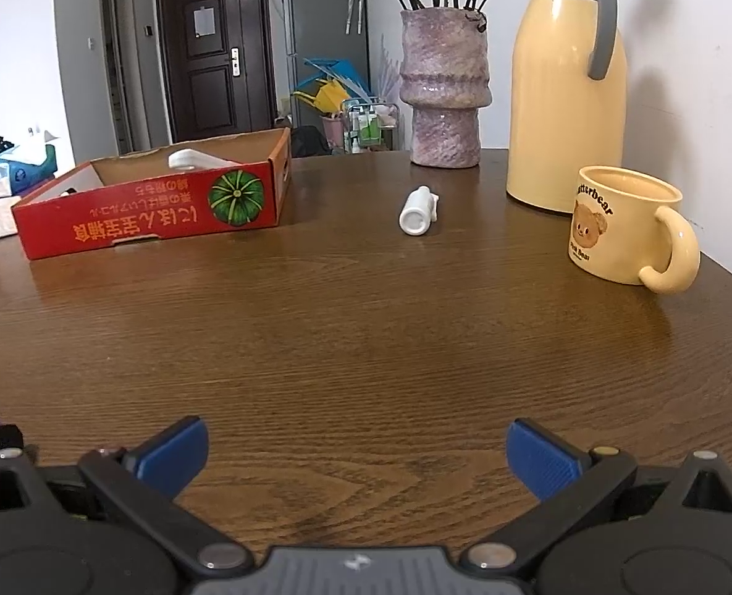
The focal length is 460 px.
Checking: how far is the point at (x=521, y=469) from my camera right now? 4.7 in
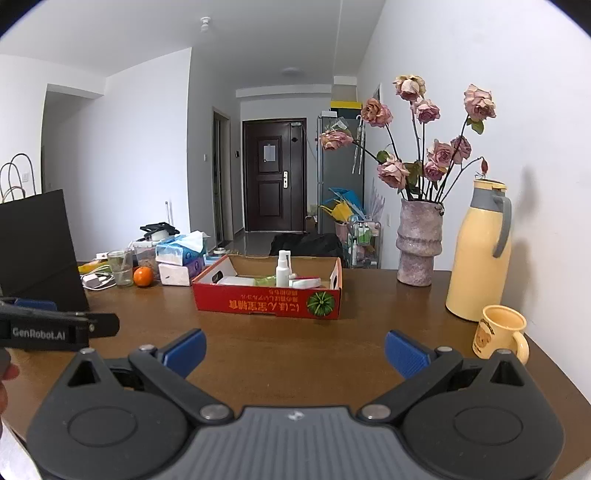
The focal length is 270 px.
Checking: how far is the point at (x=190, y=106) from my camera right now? 102.7 in
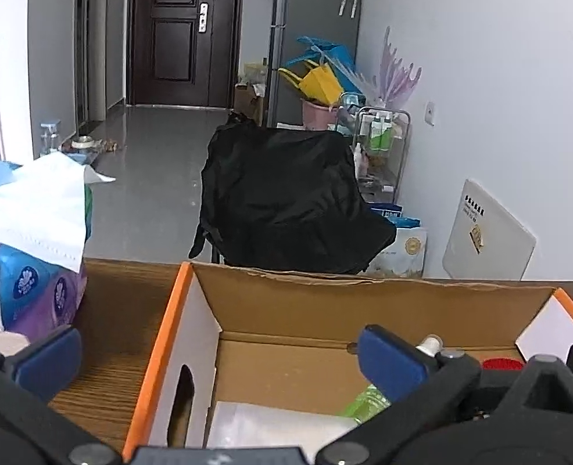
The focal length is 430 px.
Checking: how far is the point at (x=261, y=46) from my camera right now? 165.7 in
